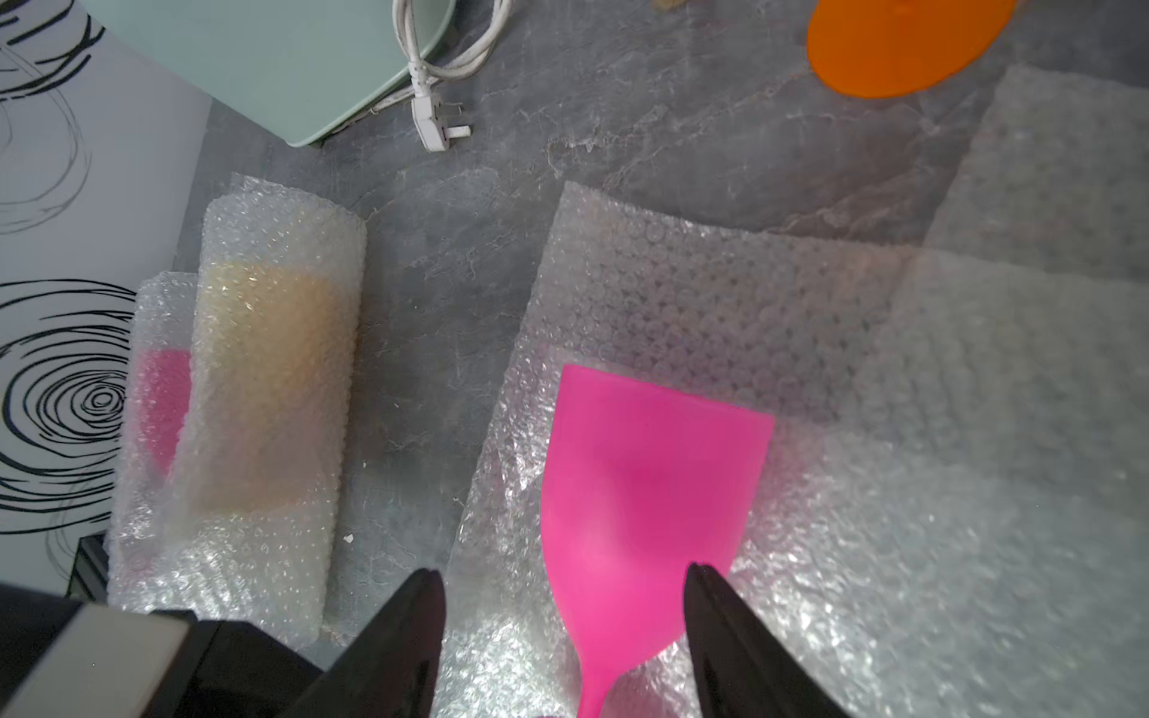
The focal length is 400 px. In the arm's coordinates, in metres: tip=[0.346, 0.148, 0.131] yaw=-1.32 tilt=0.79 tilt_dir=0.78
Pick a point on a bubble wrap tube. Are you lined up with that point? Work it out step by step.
Bubble wrap tube: pixel (249, 514)
Going straight down, the gripper lands at: (639, 539)
Error right in the image ≈ -0.275 m
Error up in the image ≈ -0.014 m, after correcting for the viewing angle (in raw pixels, the point is above the landing spot)
Image right, in the arm's axes = (cos(yaw), sin(yaw)) = (cos(-1.32), sin(-1.32)) = (0.248, -0.969)
Image up, in the arm's axes = (-sin(yaw), cos(yaw)) = (0.969, 0.248)
Move = error right × image right + error up × image up = -0.275 × (0.248, -0.969) + (-0.014) × (0.969, 0.248) = (-0.082, 0.263) m
New position = tip + move = (0.346, 0.148) + (-0.082, 0.263) = (0.264, 0.411) m
Distance to move = √((-0.082)² + 0.263²) = 0.275 m
Lined up (within 0.02 m)? 0.275 ≥ 0.02, so no
